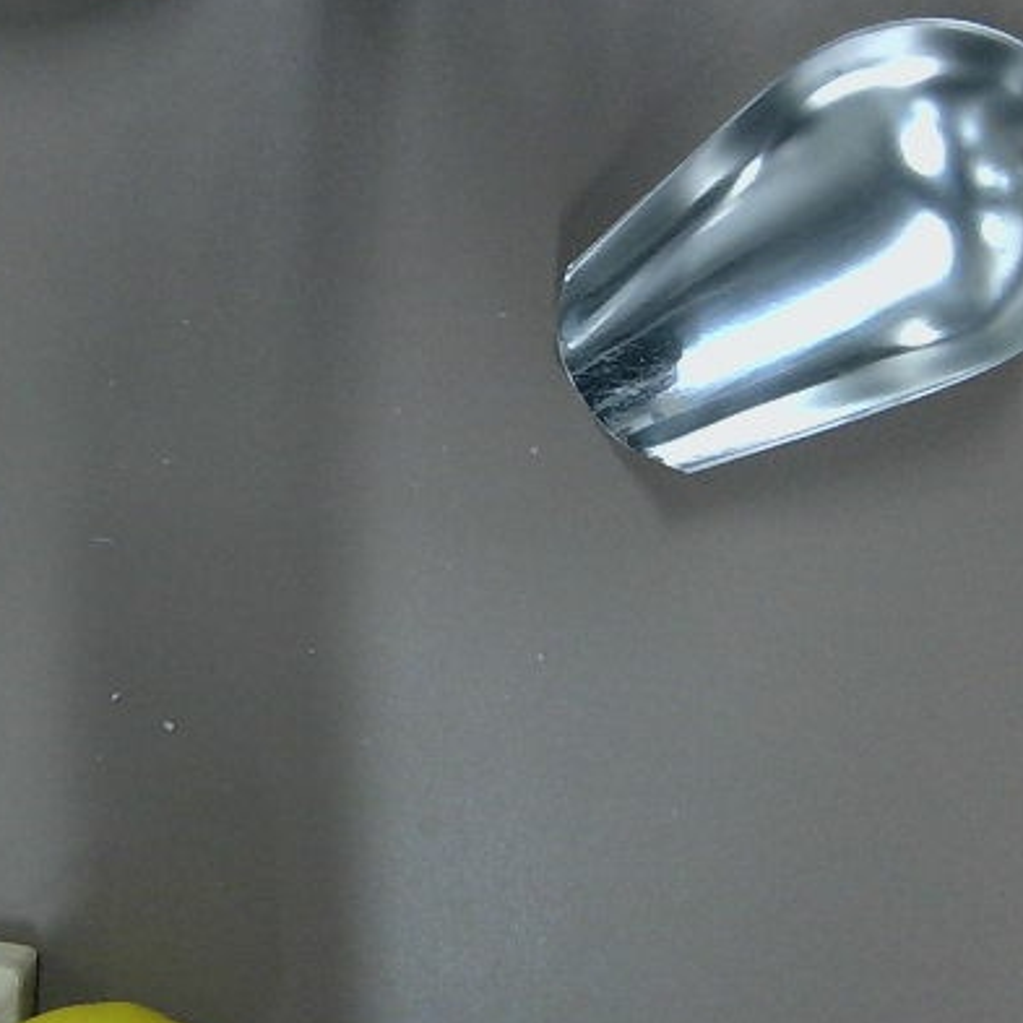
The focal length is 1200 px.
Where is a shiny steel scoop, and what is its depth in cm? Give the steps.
Pixel: (891, 222)
Edges: (812, 56), (946, 383)
Size in the image = √((946 − 812)² + (383 − 56)²) = 353 px
Real size ≈ 10.0 cm
Distance = focal length × real size / size in the image = 1200 × 10.0 / 353 = 34.0 cm
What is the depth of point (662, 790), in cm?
36.9
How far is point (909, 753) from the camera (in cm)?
36.3
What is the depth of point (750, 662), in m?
0.367
